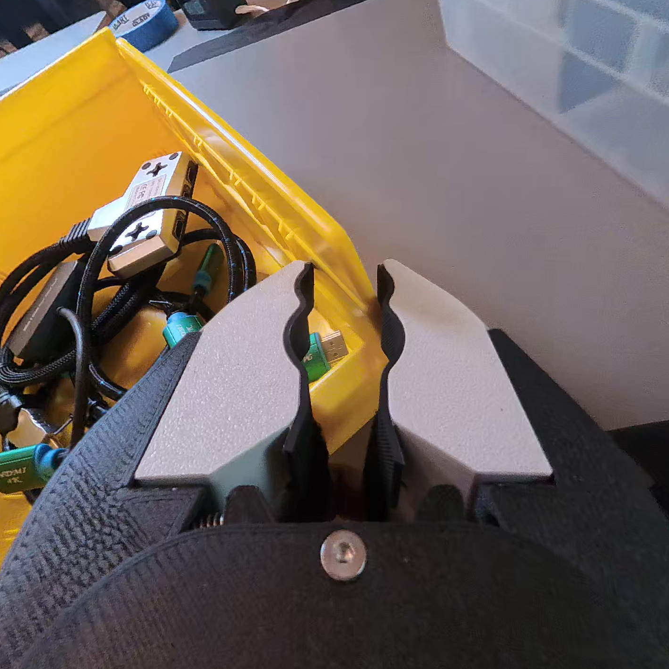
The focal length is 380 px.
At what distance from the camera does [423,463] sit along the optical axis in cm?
7.1

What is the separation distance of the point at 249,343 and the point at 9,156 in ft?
0.94

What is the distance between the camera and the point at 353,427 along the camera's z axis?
0.16 m

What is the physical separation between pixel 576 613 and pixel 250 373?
64mm

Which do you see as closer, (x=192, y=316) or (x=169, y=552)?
(x=169, y=552)

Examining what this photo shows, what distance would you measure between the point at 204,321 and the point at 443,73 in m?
0.25

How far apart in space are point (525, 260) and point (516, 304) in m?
0.03

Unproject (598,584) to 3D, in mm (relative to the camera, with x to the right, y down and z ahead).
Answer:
(35, 32, 52)

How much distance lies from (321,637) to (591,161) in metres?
0.24

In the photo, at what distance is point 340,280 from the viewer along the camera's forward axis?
11.9cm

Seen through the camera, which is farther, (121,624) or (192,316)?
(192,316)

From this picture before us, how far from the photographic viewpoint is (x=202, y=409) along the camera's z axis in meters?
0.08

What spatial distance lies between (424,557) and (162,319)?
21.4cm

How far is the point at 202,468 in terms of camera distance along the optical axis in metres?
0.07

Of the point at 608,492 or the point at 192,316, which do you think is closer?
the point at 608,492

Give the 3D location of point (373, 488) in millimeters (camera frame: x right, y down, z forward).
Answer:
(16, 62, 163)

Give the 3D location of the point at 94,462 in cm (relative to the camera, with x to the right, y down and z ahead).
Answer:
(-4.1, 2.1, 6.9)

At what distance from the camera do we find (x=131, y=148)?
0.950 ft

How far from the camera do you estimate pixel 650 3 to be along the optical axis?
12.1 cm

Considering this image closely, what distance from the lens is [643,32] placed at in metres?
0.13

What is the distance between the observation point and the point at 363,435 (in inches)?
6.97
